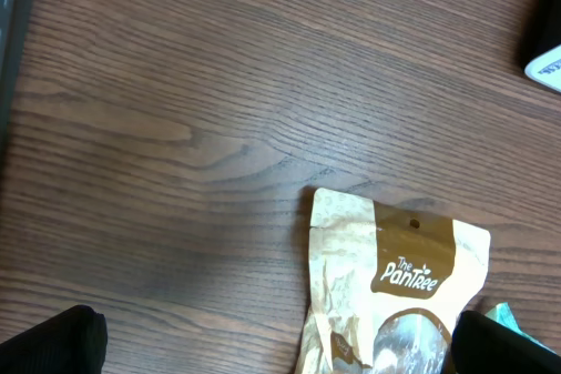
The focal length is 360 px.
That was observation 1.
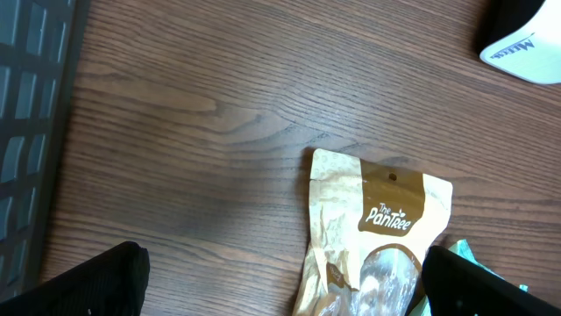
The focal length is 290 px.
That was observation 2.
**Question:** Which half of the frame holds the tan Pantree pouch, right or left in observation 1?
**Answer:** right

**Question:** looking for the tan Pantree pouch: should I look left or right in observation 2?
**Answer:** right

